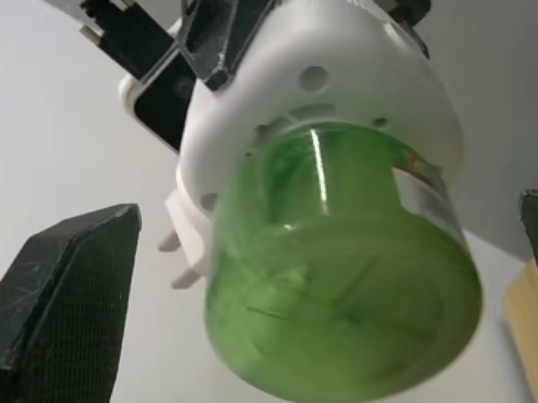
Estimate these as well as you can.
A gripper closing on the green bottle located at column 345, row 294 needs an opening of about 4.5 centimeters.
